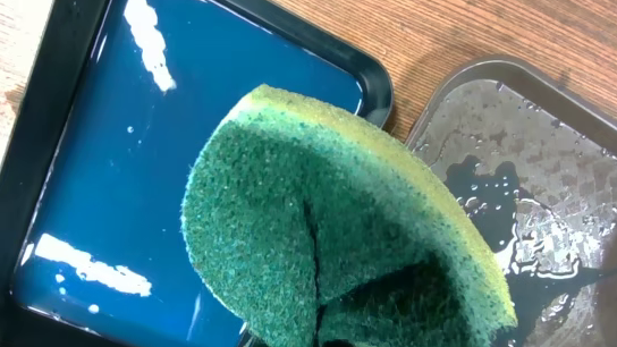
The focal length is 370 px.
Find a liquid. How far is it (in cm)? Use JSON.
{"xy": [106, 277], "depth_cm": 26.8}
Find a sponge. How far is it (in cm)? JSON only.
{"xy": [340, 253], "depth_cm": 7.5}
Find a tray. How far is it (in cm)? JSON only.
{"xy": [551, 176], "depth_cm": 27.3}
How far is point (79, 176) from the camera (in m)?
0.25
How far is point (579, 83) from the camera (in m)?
0.26
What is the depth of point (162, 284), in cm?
27.3
